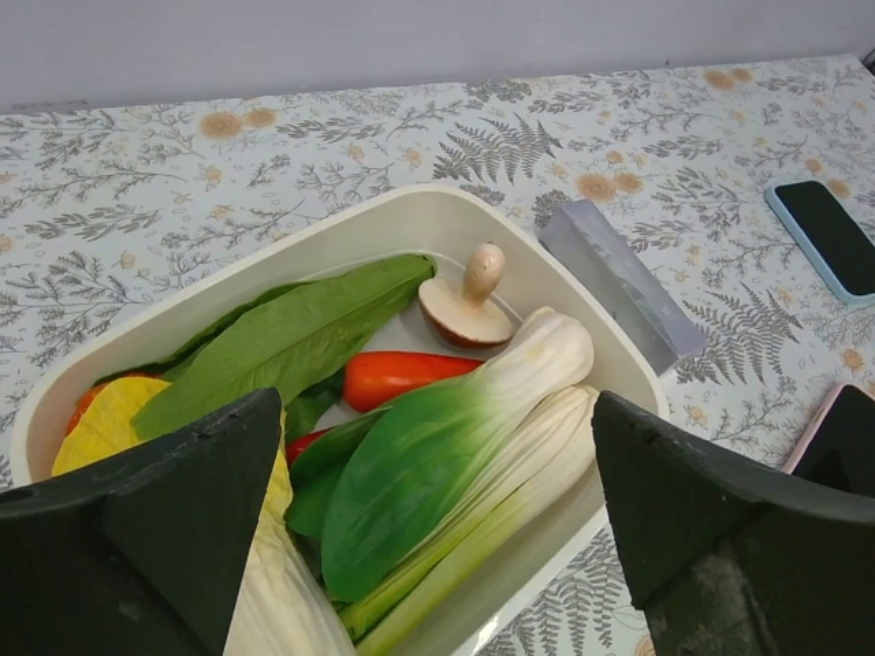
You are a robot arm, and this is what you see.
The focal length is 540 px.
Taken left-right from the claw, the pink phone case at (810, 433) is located 30.7 cm right.
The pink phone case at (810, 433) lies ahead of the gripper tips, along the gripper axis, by 13.9 cm.
